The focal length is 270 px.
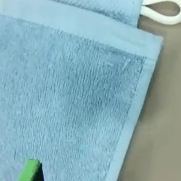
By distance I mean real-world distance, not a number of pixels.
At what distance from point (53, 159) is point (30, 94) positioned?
5.4cm

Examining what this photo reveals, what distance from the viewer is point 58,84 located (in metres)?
0.197

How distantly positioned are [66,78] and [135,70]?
50 mm

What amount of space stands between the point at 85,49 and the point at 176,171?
11.3cm

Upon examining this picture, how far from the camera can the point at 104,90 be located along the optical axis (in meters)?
0.190

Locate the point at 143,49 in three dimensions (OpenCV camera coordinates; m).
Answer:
(0.035, -0.027, 0.176)

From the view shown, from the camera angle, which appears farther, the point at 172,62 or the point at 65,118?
the point at 65,118

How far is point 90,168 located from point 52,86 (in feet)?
0.225

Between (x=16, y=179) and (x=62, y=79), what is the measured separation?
0.099 m

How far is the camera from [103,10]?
0.180 meters

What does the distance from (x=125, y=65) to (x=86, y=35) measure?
0.034 metres

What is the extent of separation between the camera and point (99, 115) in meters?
0.195

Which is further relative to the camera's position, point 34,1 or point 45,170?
point 45,170

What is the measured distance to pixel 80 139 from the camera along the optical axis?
0.202 m

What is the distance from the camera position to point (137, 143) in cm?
19.5

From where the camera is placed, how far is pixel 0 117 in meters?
0.213

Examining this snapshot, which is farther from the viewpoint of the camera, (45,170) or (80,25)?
(45,170)

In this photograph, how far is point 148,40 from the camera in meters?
0.174

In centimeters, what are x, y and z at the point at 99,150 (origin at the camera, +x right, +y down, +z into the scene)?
(0.6, 4.5, 20.0)

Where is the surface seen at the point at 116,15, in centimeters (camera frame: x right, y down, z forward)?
(1.7, -5.1, 17.8)

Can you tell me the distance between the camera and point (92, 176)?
20.5 centimetres
